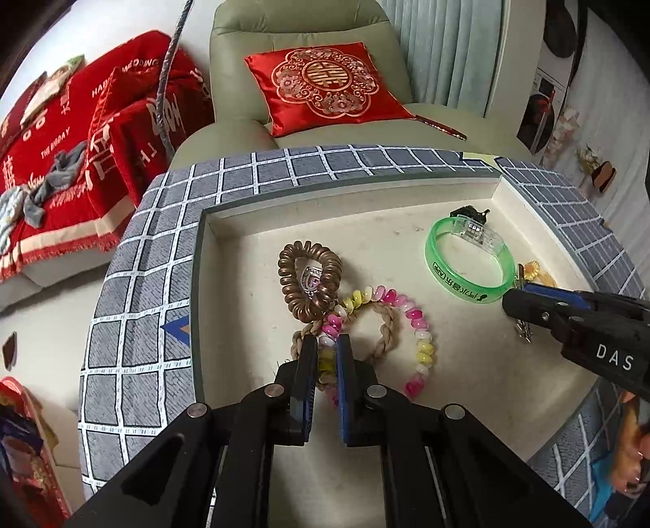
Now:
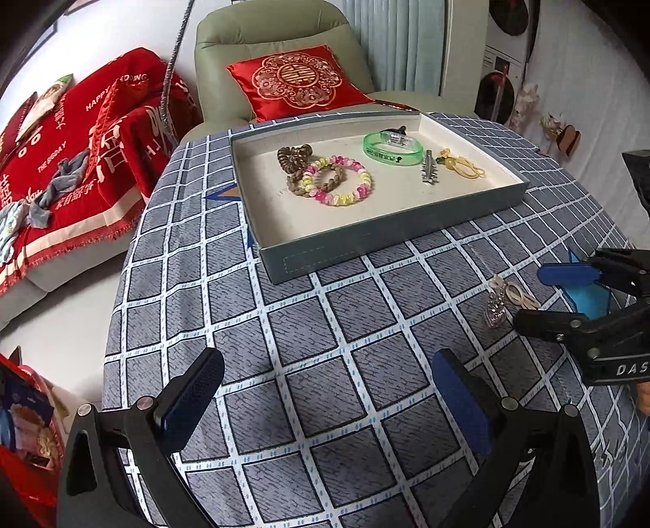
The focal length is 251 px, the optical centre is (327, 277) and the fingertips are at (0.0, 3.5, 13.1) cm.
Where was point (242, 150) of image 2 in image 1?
[225, 227]
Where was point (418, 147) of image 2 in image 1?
[506, 257]
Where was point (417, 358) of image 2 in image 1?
out of view
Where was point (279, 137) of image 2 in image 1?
[289, 206]
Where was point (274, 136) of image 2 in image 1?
[282, 206]
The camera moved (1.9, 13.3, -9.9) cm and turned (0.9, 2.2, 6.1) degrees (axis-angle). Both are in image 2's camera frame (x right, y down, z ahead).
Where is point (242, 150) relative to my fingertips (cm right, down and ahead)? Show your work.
In image 1: (225, 227)
Lens distortion: too large to triangulate
Depth ≈ 26.9 cm
Right of the camera ≈ -10.6 cm
Down from the camera ≈ -15.8 cm
From the fingertips = (right, down, depth) − fingertips = (-10.6, -15.8, 26.9) − (0.0, 3.5, 13.1) = (-10.6, -19.3, 13.8) cm
Would the fingertips close on that exact spot? no
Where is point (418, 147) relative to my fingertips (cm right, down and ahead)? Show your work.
In image 1: (506, 257)
Lens distortion: too large to triangulate
Depth ≈ 26.9 cm
Right of the camera ≈ 11.3 cm
Down from the camera ≈ -16.3 cm
From the fingertips = (right, down, depth) − fingertips = (11.3, -16.3, 26.9) − (0.0, 3.5, 13.1) = (11.3, -19.8, 13.8) cm
Would the fingertips close on that exact spot? no
